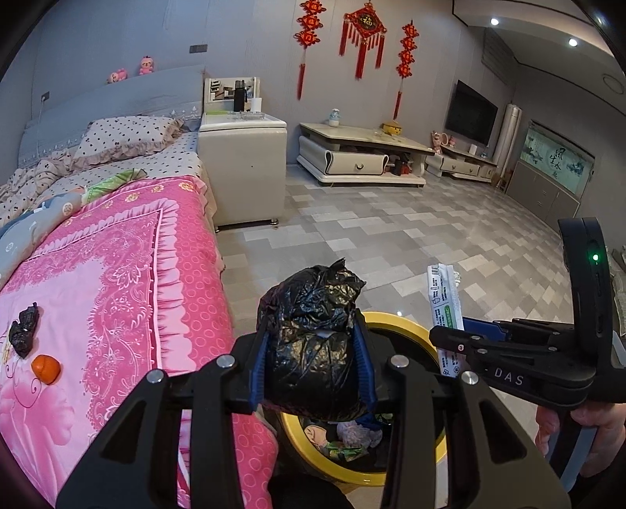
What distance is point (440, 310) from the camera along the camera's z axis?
19.0 cm

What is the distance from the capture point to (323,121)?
7.375 feet

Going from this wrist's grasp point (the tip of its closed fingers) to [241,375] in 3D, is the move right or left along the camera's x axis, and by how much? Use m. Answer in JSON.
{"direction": "left", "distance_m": 0.024}

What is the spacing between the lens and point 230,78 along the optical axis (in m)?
1.52

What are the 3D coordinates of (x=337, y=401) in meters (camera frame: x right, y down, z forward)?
(0.009, 0.060, 0.085)

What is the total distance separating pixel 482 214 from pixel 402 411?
9.408 ft

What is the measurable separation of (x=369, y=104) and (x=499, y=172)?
3097mm

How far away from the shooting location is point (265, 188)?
4.098ft

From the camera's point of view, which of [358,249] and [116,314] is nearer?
[116,314]

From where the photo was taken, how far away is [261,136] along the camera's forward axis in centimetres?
106.6

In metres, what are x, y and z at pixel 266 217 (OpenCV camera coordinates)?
(-0.278, -0.213, 1.371)

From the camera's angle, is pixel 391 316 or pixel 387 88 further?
pixel 387 88

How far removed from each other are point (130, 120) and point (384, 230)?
6.394 feet

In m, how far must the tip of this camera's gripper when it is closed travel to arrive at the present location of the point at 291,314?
0.03

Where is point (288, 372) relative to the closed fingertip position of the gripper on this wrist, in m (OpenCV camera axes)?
(-0.010, 0.011, -0.045)

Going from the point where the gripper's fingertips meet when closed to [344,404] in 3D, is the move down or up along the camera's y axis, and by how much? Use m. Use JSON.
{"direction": "down", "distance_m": 0.028}

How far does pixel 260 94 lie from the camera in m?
1.84

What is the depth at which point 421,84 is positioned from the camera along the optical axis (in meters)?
2.31

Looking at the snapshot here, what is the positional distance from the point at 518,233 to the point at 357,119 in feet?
7.52

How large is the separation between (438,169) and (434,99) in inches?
40.55

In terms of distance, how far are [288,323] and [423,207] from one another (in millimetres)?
2160

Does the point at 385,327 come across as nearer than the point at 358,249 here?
Yes

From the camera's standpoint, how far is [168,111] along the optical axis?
4.299 ft

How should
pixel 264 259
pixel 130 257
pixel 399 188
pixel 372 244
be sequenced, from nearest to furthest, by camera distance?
pixel 130 257
pixel 264 259
pixel 372 244
pixel 399 188

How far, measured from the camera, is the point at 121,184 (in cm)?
64.0

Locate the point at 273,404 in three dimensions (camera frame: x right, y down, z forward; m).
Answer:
(-0.017, 0.064, 0.087)

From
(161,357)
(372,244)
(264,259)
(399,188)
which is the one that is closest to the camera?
(161,357)
